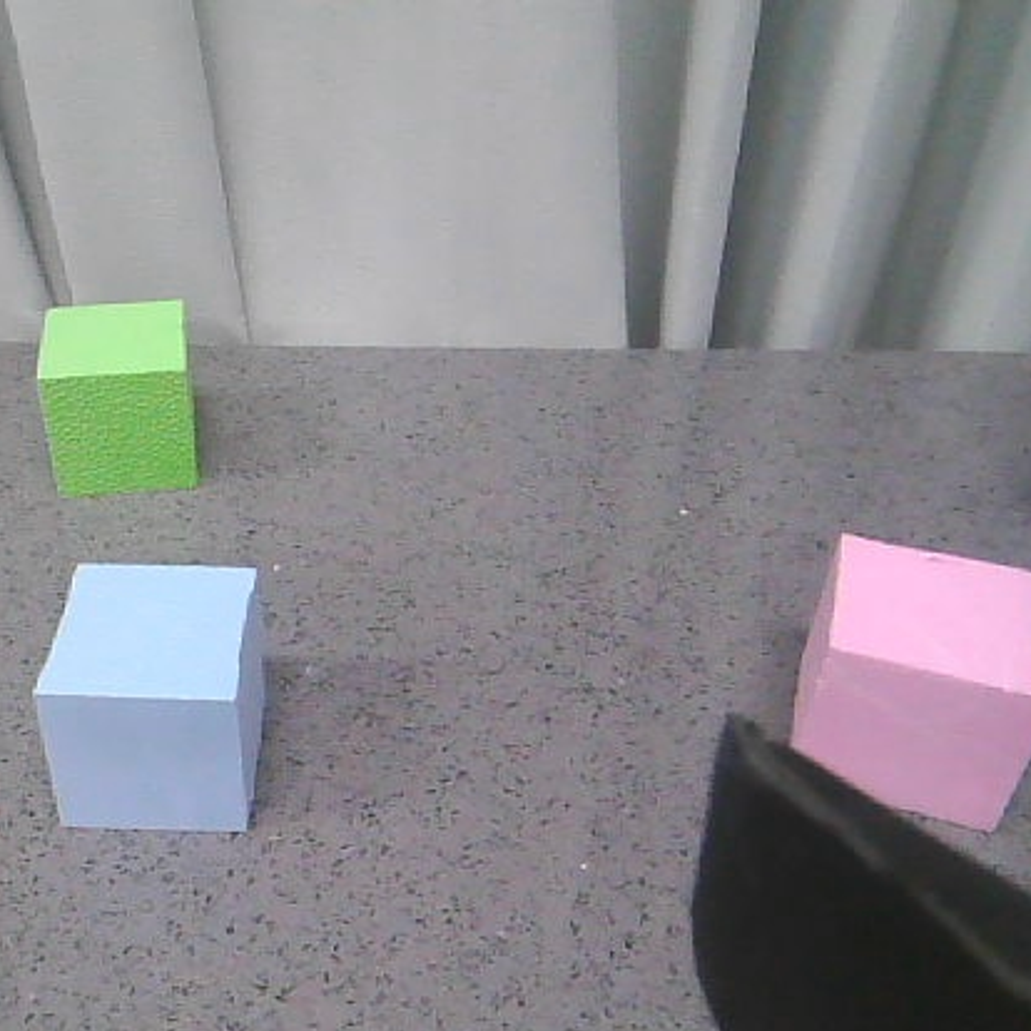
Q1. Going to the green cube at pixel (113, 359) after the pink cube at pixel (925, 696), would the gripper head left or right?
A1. left

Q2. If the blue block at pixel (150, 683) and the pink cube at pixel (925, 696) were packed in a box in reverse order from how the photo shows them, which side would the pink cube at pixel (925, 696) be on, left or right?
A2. left

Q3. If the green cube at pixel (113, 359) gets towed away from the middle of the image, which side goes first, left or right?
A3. left

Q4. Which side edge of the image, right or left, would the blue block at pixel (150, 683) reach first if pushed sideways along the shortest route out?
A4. left

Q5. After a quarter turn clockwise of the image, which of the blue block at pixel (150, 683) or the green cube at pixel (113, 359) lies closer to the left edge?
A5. the blue block

